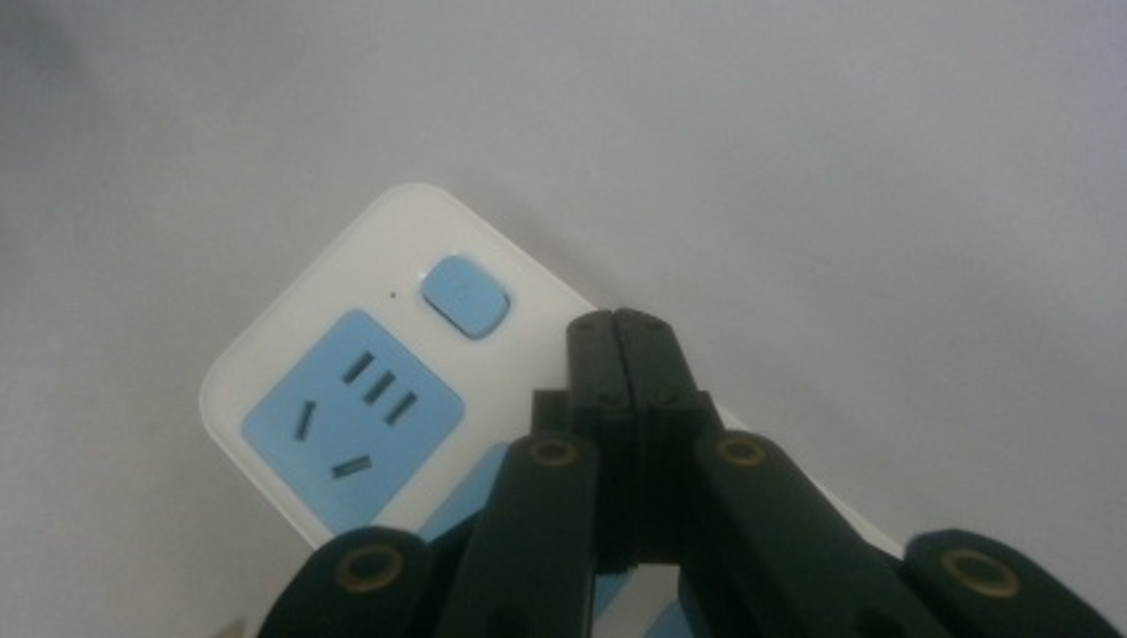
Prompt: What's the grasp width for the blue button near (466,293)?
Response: Best guess: 1.2 cm.

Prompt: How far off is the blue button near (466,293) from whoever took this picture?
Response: The depth is 11.8 cm.

